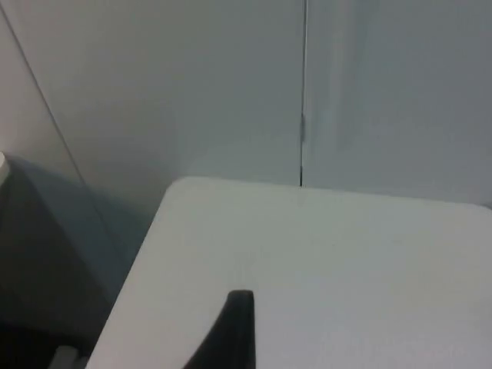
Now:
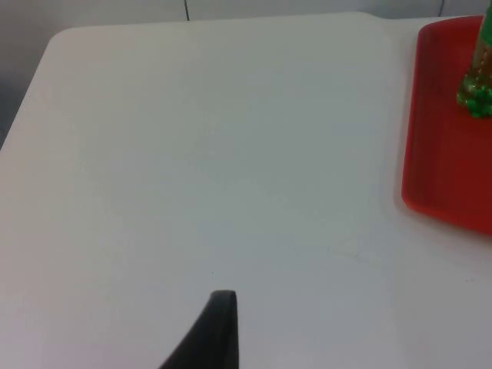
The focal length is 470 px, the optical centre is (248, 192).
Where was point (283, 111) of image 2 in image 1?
[388, 331]
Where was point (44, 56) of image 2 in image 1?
[161, 207]
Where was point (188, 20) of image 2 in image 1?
[300, 186]
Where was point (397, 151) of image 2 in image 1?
out of view
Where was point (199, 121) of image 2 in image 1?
[299, 325]
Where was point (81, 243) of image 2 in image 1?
out of view
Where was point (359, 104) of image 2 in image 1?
[473, 339]
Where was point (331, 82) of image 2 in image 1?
[444, 301]
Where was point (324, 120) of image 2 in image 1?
[432, 354]
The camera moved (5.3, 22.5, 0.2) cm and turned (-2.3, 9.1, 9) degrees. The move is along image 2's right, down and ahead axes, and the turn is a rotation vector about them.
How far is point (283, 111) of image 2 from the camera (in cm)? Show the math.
In image 1: (388, 331)
Lens distortion: small
Without the rotation = (388, 331) rotated by (2.3, -9.1, -9) degrees = (326, 289)
Shift in y = 289 - 111 = 178 px
Pixels from centre = 289 - 192 = 97 px
Depth = (focal length * move down - pixels from centre * move ahead) / shift = (470 * 22.5 - 97 * 0.2) / 178 = (10575 - 19.4) / 178 = 10555.6 / 178 = 59.3 cm
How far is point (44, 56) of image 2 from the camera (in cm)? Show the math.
In image 1: (161, 207)
Lens distortion: small
Without the rotation = (161, 207) rotated by (2.3, -9.1, -9) degrees = (83, 208)
Shift in y = 208 - 56 = 152 px
Pixels from centre = 208 - 192 = 16 px
Depth = (focal length * move down - pixels from centre * move ahead) / shift = (470 * 22.5 - 16 * 0.2) / 152 = (10575 - 3.2) / 152 = 10571.8 / 152 = 69.6 cm
